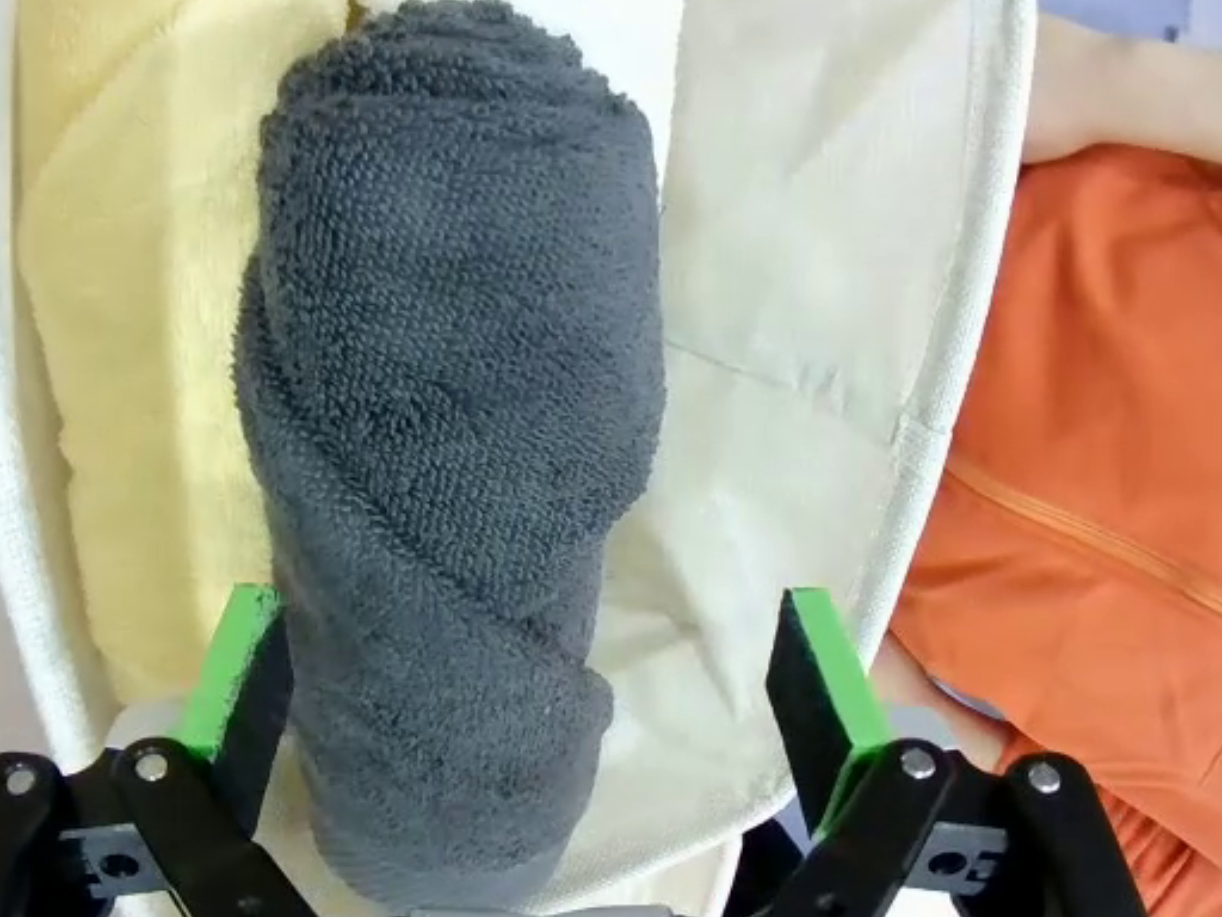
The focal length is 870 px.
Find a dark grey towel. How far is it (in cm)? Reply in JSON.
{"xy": [452, 388], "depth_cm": 13.8}
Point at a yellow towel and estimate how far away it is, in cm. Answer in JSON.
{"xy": [165, 22], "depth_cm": 14.5}
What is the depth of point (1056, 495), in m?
0.401
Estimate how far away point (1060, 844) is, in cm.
7.6
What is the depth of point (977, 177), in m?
0.201
